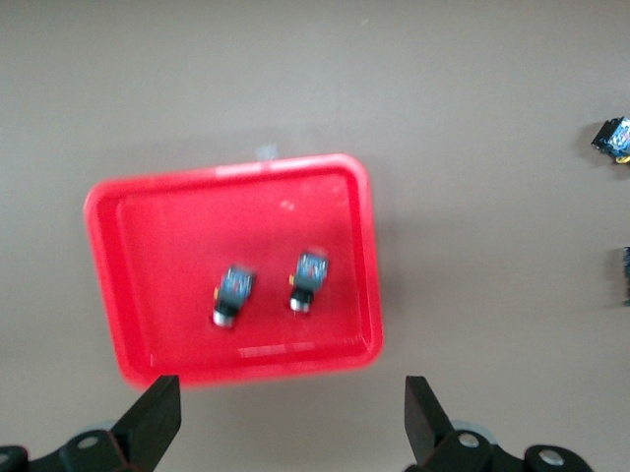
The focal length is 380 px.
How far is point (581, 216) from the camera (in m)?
0.477
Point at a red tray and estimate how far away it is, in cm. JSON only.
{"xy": [167, 231], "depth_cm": 47.3}
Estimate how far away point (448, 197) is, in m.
0.471
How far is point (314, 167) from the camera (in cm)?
44.1
